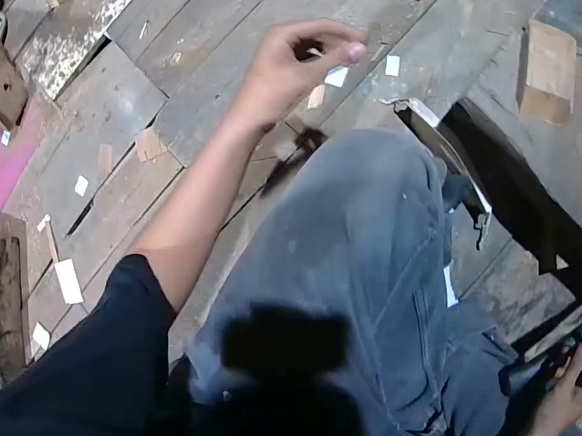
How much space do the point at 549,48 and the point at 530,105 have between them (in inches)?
2.89

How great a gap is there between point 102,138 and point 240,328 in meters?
0.45

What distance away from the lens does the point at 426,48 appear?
527 millimetres

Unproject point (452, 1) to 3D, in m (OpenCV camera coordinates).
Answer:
(0.263, -0.337, 0.514)

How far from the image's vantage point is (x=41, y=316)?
67.4cm

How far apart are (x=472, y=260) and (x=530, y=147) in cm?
20.5

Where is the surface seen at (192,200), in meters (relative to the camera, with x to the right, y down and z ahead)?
(-0.086, -0.014, 0.336)

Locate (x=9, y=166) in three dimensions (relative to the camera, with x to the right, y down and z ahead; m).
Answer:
(-0.614, -0.084, 0.684)

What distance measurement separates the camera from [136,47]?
0.60 m

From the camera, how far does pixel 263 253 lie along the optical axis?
1.180 ft

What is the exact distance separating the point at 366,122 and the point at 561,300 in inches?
17.34

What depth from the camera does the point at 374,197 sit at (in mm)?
307

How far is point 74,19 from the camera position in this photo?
0.62 meters

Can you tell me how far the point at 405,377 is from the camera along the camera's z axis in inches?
16.90

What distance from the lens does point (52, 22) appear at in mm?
634

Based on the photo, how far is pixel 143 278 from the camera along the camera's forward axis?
31.8cm

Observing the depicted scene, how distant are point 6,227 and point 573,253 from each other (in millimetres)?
1077

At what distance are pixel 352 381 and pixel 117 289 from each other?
231 mm
